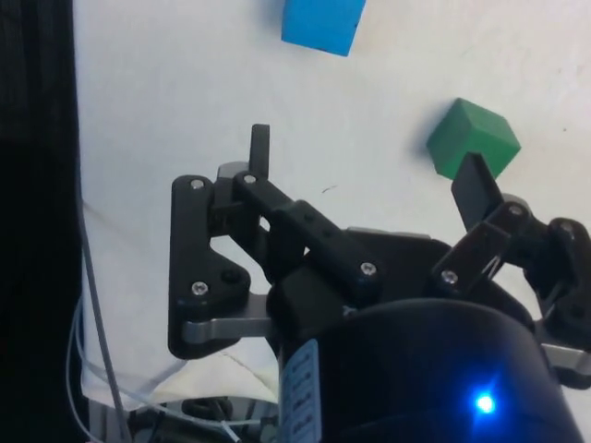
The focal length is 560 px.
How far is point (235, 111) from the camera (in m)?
0.49
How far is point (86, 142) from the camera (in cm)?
51.0
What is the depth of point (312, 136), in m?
0.51
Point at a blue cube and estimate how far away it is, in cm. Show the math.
Location: (322, 25)
Endpoints: (281, 28), (356, 28)
Apparent size = 356 - 281 = 75 px
Real size ~ 5.3 cm
Depth = focal length * real size / apparent size = 560 * 5.3 / 75 = 39.6 cm
